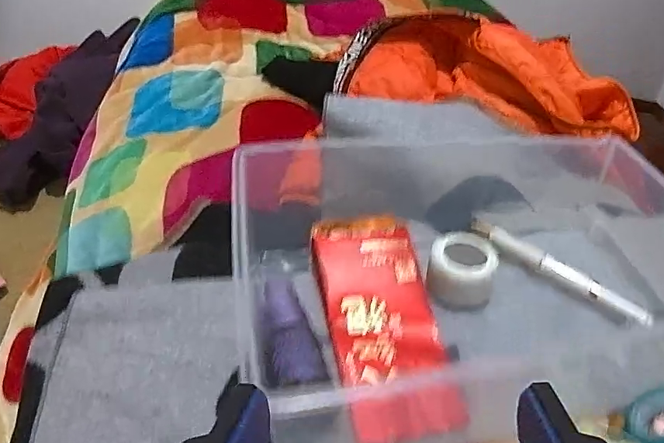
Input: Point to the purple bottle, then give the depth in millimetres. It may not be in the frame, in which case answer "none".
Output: 286,337, 212 mm
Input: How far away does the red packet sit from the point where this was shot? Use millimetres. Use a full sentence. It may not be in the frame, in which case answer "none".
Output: The camera's distance to the red packet comes out to 246 mm.
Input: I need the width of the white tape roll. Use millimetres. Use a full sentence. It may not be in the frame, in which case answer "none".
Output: The white tape roll is approximately 37 mm in width.
